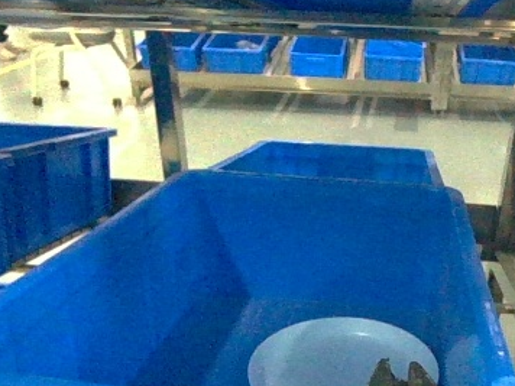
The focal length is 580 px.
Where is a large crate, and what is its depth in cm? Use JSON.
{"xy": [386, 164], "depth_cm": 112.8}
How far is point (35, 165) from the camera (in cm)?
92.2
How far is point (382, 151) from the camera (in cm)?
112.9
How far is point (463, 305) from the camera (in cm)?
44.7
